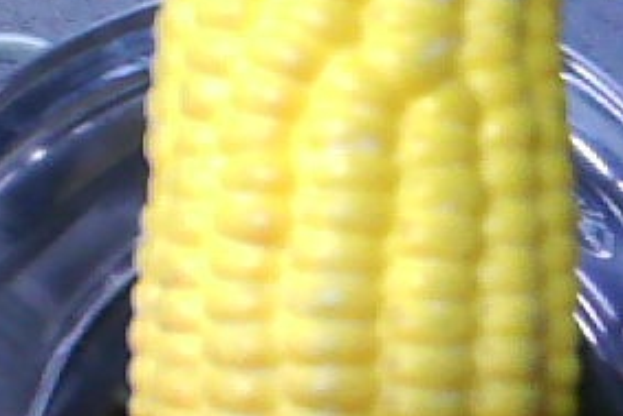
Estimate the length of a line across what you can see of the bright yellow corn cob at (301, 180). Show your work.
True span ≈ 3.8 cm
Opposite edges: (150, 183), (569, 175)
Apparent span = √((569 − 150)² + (183 − 175)²) = 419 px
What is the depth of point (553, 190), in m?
0.098
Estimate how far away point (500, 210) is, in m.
0.092
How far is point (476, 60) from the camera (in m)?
0.095
